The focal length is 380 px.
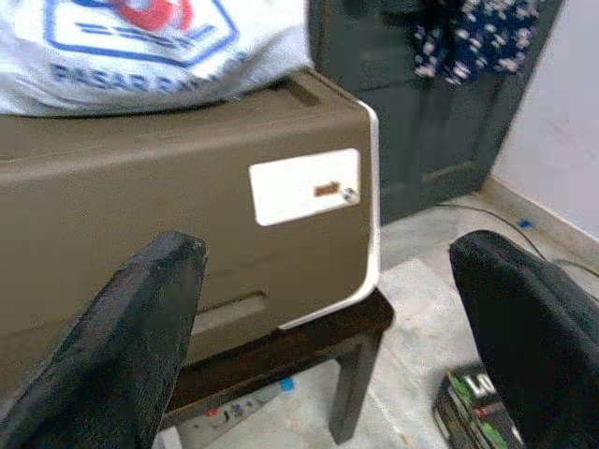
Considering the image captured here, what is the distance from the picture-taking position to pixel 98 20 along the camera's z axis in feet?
0.933

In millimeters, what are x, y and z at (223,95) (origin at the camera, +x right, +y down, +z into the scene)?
(-70, -114, 349)

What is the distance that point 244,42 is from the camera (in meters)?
0.318

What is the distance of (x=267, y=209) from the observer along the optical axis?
302 mm

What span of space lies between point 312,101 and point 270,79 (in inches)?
2.08

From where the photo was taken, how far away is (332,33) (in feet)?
2.775

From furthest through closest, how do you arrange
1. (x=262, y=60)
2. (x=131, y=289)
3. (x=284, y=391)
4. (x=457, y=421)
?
(x=284, y=391)
(x=457, y=421)
(x=262, y=60)
(x=131, y=289)

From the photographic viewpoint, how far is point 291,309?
363 mm

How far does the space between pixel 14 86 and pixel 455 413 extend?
0.815 metres

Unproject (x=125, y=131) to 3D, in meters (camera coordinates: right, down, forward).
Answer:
(-0.137, -0.071, 0.302)

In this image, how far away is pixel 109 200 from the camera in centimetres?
25.6

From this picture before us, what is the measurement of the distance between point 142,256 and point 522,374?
80 mm

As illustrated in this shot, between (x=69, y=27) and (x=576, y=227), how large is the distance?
4.917 feet

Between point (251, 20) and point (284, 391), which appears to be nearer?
point (251, 20)

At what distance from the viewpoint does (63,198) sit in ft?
0.804

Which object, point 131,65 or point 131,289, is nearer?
point 131,289

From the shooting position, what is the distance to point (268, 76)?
14.32 inches

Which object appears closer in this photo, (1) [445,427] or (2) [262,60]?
(2) [262,60]

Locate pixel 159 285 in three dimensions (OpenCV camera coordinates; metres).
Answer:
(-0.026, 0.012, 0.071)

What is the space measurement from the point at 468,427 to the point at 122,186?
723 mm

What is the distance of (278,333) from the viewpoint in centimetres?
38.3

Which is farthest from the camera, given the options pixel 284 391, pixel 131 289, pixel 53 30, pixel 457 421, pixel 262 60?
pixel 284 391

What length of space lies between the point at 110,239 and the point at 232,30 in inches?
7.44
